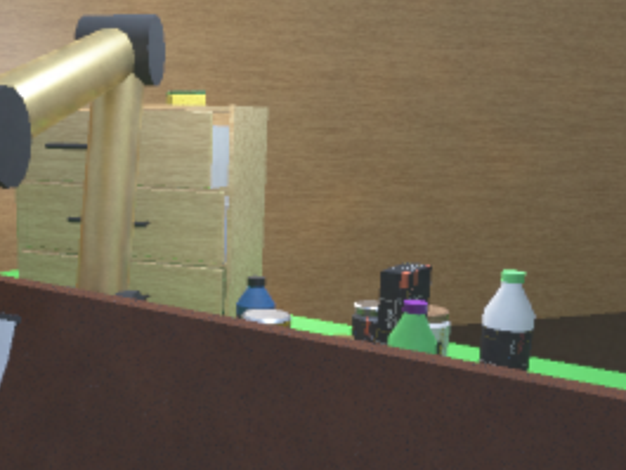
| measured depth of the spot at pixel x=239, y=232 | 144.0cm |
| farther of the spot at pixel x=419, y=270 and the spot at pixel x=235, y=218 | the spot at pixel x=235, y=218 |
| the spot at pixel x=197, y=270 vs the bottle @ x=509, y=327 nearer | the bottle @ x=509, y=327 |
